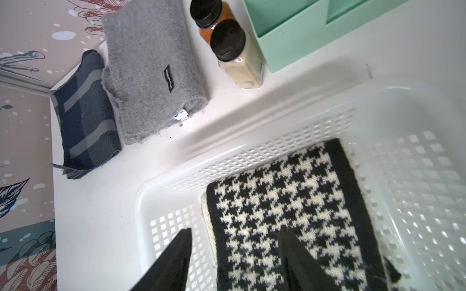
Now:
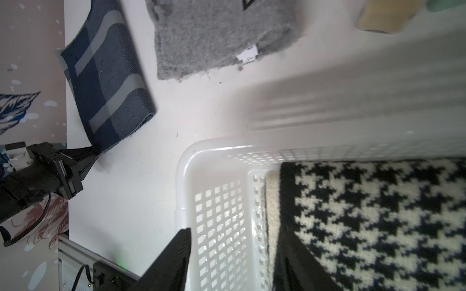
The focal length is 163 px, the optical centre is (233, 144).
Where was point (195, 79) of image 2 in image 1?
[153, 138]
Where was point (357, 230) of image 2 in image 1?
[252, 213]
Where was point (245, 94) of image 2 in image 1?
[187, 141]
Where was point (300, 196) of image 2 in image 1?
[218, 201]
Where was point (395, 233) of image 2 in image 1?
[270, 208]
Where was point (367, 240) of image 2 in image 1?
[259, 218]
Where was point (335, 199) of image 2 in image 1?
[236, 197]
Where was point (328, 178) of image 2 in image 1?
[231, 185]
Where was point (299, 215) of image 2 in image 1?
[222, 216]
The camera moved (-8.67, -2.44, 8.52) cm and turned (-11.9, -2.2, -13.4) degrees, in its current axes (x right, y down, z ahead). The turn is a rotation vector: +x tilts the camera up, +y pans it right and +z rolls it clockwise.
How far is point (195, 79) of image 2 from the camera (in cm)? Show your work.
Match in image 1: (153, 138)
Lens distortion: small
Without the rotation = (153, 138) rotated by (11.9, 2.2, 13.4) degrees = (165, 86)
Shift in x = 165 - 195 = -30 px
Pixels from centre = 165 - 233 = -68 px
Depth = (focal length * move right - pixels from centre * move ahead) / shift = (163 * (-8.67) - (-68) * 8.52) / (-30) = (-1413.21 - (-579.36)) / (-30) = -833.85 / (-30) = 27.8 cm
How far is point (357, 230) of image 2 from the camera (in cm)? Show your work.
Match in image 1: (252, 213)
Lens distortion: small, but non-square pixels can throw off triangulation
Estimated depth: about 13.7 cm
